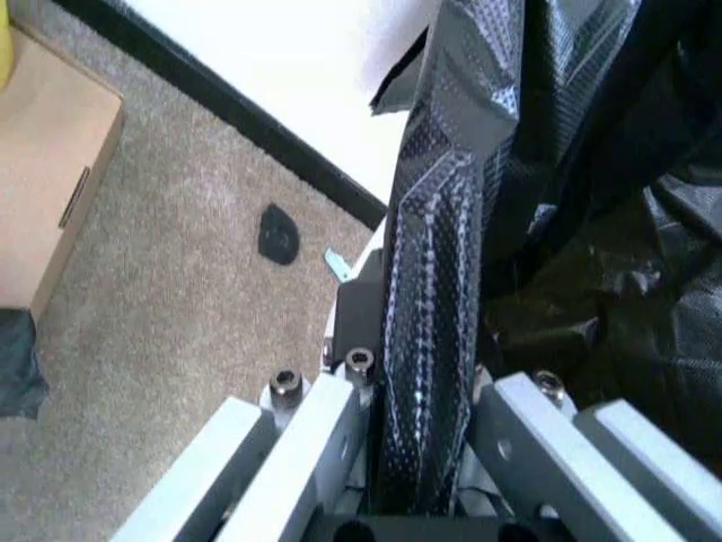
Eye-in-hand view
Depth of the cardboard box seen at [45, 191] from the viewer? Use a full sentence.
The cardboard box seen at [45, 191] is at a depth of 12.2 inches.
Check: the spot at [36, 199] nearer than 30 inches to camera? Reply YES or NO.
YES.
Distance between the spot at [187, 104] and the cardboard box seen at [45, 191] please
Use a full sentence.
Between the spot at [187, 104] and the cardboard box seen at [45, 191], the distance is 7.5 inches.
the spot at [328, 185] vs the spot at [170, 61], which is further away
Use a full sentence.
When the spot at [328, 185] and the spot at [170, 61] are compared by camera distance, the farther is the spot at [328, 185].
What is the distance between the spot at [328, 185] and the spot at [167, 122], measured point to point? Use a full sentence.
The segment joining the spot at [328, 185] and the spot at [167, 122] has a length of 8.6 inches.
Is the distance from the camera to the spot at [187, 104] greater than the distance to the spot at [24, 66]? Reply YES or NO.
YES.
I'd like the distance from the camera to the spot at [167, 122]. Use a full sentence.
The camera sees the spot at [167, 122] at a depth of 17.3 inches.
